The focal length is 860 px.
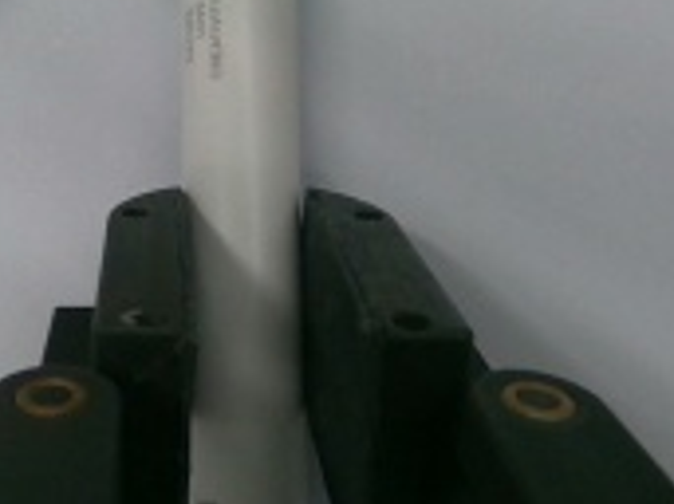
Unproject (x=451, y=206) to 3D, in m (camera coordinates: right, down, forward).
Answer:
(0.015, -0.006, 0.121)

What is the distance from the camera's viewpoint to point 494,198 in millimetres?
122

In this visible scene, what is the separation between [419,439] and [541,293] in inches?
1.96

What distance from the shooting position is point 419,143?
0.122 meters

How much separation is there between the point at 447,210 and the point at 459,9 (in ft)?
0.097

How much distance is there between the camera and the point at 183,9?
0.361 feet

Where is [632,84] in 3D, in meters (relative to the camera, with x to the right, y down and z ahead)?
(0.040, -0.023, 0.128)

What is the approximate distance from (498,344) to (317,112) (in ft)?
0.128

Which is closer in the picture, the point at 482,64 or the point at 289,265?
the point at 289,265

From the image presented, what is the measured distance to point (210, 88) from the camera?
92 mm

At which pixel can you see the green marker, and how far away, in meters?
[242,96], 0.091 meters

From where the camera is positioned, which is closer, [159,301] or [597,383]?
[159,301]

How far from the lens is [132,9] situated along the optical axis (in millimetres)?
119

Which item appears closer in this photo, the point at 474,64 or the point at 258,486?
the point at 258,486

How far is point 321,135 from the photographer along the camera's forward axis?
120 mm

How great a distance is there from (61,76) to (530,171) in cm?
6.6

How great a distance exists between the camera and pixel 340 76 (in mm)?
122

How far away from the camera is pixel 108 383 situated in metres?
0.068
